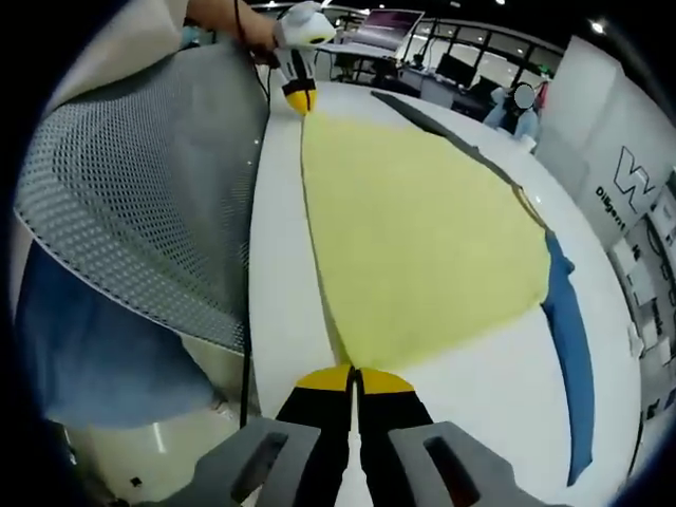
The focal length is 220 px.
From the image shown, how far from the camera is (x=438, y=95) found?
169.6 cm

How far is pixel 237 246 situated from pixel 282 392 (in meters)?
0.11

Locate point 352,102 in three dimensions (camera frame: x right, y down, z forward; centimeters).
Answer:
(0.3, -35.9, 40.6)

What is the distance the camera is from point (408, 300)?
16.2 cm

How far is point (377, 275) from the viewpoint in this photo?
0.555 ft

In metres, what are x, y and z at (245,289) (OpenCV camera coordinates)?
(-0.077, 0.019, 0.151)

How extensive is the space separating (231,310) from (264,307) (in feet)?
0.07

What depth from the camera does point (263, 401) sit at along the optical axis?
10.6 centimetres

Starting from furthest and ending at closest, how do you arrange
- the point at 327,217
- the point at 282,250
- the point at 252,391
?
the point at 327,217, the point at 282,250, the point at 252,391

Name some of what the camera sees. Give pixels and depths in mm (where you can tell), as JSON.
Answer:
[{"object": "dark sleeve", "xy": [444, 127], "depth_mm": 446}, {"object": "garment", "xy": [423, 232], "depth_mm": 204}, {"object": "seated person", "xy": [519, 116]}, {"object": "blue sleeve", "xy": [570, 338]}]

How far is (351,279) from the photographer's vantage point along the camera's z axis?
16.3 cm

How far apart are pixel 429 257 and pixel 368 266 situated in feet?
0.19

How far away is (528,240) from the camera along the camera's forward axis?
0.822 ft

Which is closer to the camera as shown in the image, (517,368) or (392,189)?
(517,368)

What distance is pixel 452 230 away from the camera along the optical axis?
21.6 cm

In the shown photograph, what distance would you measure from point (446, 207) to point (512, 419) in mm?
233

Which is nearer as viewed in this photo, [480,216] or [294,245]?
[294,245]

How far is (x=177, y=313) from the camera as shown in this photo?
82 millimetres
